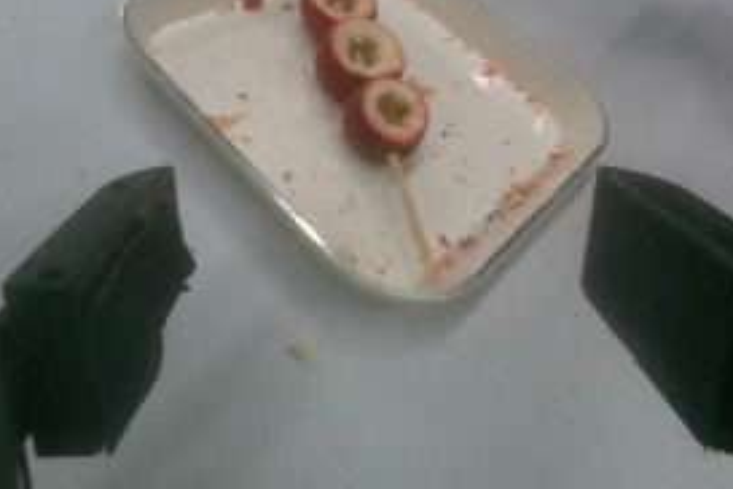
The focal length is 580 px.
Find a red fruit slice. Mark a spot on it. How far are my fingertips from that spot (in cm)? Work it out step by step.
Where the fingertips would meet: at (380, 200), depth ≈ 11.2 cm
Red fruit slice: at (385, 108), depth ≈ 20.1 cm
Forward = object depth - fingertip depth = 20.1 - 11.2 = 8.9 cm
Right of the fingertips ≈ 1.0 cm
Down from the fingertips ≈ -2.6 cm
Total distance = √(forward² + right² + down²) = √(8.9² + 1.0² + (-2.6)²) = 9.3 cm
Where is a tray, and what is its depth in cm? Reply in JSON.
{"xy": [226, 52], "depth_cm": 21.5}
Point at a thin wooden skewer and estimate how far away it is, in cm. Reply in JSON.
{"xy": [393, 157], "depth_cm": 18.9}
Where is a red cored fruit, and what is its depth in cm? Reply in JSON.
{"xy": [361, 49], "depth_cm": 21.6}
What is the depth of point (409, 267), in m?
0.179
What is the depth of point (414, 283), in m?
0.175
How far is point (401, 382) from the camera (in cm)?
15.7
